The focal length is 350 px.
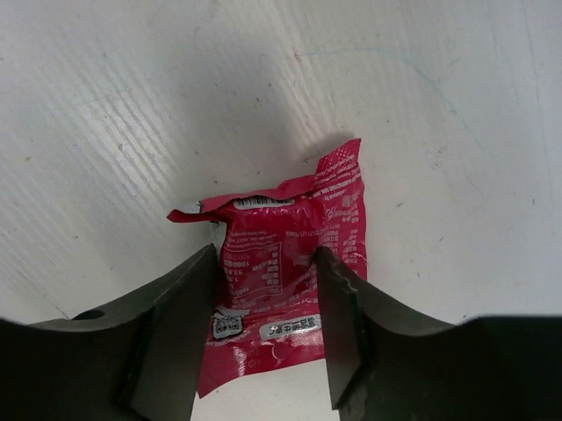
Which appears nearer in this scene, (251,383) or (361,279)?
(361,279)

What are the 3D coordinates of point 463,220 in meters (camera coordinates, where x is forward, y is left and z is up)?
(0.160, -0.085, -0.002)

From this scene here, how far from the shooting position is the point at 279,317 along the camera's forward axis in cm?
14.5

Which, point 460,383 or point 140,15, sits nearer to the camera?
point 460,383

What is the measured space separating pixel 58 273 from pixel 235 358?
84mm

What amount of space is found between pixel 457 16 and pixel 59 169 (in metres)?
0.160

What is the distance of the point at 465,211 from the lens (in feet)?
0.521

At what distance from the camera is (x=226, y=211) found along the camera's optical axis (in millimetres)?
124

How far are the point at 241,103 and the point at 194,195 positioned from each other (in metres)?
0.041

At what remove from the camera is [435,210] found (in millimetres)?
156

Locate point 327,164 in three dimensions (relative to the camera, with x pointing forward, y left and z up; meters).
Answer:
(0.135, -0.018, 0.020)

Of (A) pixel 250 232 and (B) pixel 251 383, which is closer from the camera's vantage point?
(A) pixel 250 232

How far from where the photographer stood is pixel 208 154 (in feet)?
0.438

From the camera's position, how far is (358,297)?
89mm

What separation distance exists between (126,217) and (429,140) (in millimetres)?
129

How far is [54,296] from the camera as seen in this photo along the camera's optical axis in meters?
0.148

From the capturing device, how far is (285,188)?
13.5cm
